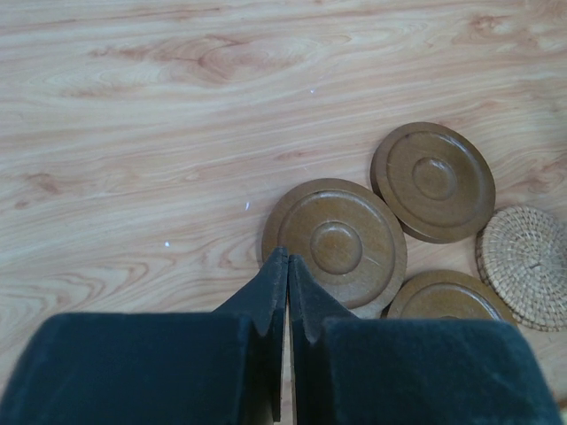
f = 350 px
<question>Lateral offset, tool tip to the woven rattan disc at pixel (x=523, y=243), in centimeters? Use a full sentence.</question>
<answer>The lateral shift required before the jaws line up with the woven rattan disc at pixel (x=523, y=243) is 19.6 centimeters to the right.</answer>
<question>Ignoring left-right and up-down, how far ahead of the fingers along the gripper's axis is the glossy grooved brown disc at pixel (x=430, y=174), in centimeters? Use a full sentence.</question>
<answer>Along the gripper's pointing direction, the glossy grooved brown disc at pixel (x=430, y=174) lies ahead of the fingertips by 13.6 centimeters.</answer>
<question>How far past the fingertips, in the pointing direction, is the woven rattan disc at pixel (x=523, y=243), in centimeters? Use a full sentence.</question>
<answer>In the gripper's forward direction, the gap from the tips to the woven rattan disc at pixel (x=523, y=243) measures 9.1 centimeters.</answer>
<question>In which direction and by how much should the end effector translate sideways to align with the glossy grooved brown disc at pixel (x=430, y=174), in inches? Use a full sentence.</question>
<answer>The arm's lateral step to align the jaws with the glossy grooved brown disc at pixel (x=430, y=174) is 4.6 inches to the right.</answer>
